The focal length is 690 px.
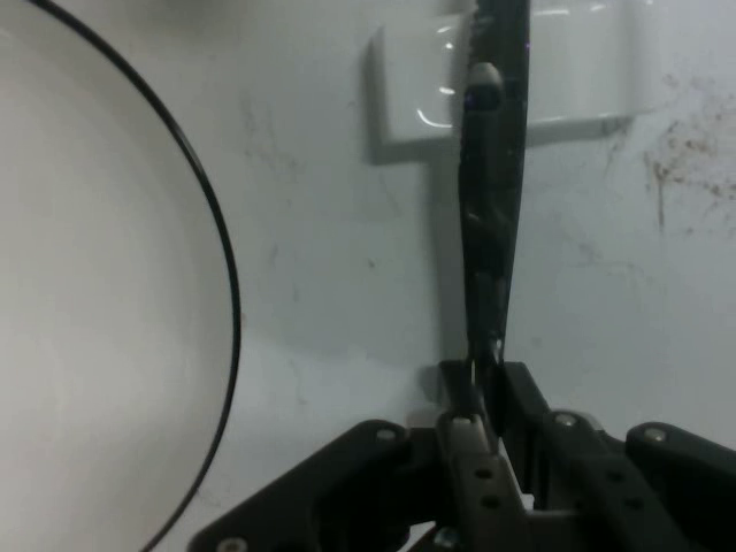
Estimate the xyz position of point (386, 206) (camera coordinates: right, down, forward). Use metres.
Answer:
(0.005, -0.020, 0.199)

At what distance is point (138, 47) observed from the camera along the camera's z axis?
19.0cm

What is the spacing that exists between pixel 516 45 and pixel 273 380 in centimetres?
11.5

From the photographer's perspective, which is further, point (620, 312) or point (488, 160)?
point (620, 312)

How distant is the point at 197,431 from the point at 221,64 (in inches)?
4.13

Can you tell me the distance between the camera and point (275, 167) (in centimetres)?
19.6

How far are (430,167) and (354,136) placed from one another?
0.023 m

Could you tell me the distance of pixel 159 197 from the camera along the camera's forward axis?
0.193 metres

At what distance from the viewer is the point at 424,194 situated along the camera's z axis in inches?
7.82

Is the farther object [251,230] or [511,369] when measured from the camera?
[251,230]

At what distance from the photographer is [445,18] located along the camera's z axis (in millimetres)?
178

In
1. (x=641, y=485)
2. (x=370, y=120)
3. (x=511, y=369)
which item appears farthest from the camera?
(x=370, y=120)

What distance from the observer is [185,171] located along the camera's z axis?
19.1cm

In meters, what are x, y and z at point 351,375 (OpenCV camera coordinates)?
(-0.005, 0.030, 0.208)

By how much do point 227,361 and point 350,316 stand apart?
0.124 ft

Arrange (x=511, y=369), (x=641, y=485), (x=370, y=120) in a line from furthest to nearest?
(x=370, y=120) > (x=511, y=369) > (x=641, y=485)

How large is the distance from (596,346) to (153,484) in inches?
5.41

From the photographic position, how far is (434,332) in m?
0.206

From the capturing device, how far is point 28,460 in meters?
0.207

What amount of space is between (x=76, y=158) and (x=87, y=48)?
29mm

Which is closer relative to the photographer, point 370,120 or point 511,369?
point 511,369

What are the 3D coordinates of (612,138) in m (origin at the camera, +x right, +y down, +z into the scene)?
(0.068, -0.038, 0.196)

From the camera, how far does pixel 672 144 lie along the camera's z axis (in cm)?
19.6
